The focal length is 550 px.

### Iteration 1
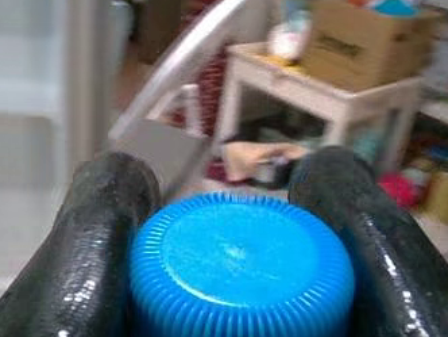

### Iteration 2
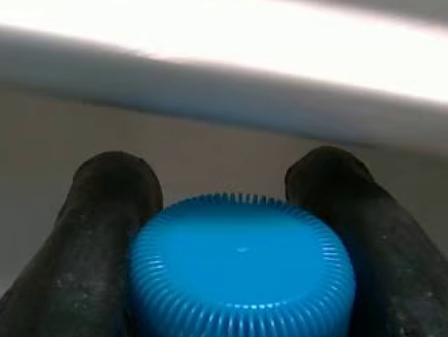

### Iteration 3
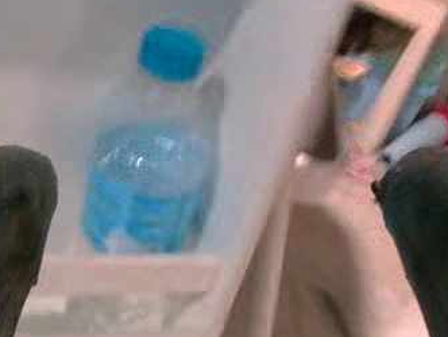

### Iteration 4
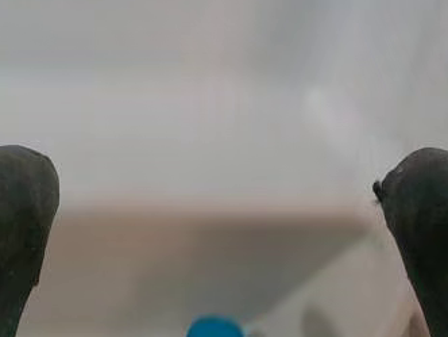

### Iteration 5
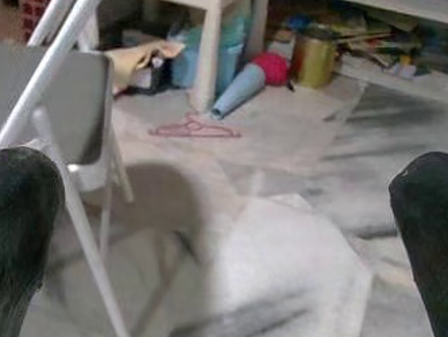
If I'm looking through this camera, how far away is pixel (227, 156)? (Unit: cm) 143.7 centimetres
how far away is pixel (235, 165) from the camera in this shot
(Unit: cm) 140.9 centimetres
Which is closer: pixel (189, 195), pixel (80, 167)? pixel (80, 167)
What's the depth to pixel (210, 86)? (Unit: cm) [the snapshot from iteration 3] 25.1 centimetres
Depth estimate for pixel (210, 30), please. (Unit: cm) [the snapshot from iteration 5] 147.2 centimetres
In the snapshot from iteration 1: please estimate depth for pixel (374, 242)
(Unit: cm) 7.2 centimetres
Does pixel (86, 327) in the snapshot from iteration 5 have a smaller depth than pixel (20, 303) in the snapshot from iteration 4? no
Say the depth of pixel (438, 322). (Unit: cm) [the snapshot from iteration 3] 8.6 centimetres
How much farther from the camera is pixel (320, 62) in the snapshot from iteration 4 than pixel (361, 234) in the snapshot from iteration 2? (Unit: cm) 12.4 centimetres
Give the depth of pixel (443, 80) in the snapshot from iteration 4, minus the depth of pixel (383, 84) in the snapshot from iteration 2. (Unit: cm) 7.8 centimetres
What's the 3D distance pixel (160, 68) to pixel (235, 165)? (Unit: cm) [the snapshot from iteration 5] 40.3 centimetres
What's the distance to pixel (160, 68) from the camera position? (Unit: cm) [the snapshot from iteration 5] 158.6 centimetres
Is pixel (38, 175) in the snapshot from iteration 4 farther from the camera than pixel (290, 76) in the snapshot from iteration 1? no
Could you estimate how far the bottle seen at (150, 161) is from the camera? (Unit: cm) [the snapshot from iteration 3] 23.6 centimetres
